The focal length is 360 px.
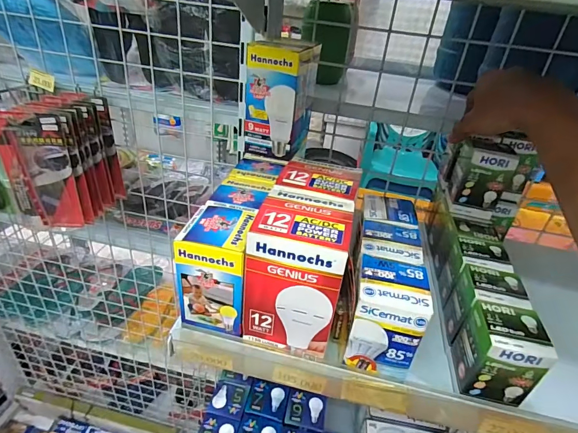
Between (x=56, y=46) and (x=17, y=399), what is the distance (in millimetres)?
1418

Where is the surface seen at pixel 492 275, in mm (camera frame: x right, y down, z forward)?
(210, 61, 367)

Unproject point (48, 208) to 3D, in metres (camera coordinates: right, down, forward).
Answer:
(-0.424, -0.013, 0.627)

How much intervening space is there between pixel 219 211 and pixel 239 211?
19mm

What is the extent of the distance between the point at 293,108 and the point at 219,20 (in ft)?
0.87

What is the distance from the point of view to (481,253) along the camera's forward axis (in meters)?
0.40

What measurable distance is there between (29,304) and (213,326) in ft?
3.43

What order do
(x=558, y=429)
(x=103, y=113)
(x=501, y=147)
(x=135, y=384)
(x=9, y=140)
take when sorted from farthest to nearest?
(x=135, y=384), (x=103, y=113), (x=9, y=140), (x=501, y=147), (x=558, y=429)

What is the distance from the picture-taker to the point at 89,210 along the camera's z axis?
26.31 inches

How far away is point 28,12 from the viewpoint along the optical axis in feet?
2.03

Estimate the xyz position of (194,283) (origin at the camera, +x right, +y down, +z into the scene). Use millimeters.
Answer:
(-85, 60, 322)

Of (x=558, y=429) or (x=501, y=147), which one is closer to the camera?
(x=558, y=429)

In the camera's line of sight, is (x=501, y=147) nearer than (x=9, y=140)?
Yes

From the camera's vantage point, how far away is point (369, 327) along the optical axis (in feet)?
1.00

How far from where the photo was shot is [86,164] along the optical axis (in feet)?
2.09

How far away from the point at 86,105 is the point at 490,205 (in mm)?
661

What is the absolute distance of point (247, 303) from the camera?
1.062 feet

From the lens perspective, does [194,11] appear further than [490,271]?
Yes

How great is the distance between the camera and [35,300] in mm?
1089

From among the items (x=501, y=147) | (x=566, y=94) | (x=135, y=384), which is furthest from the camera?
(x=135, y=384)

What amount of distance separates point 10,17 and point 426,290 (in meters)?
0.82

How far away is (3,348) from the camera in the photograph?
1.29 m

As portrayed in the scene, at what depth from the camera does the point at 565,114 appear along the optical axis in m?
0.33
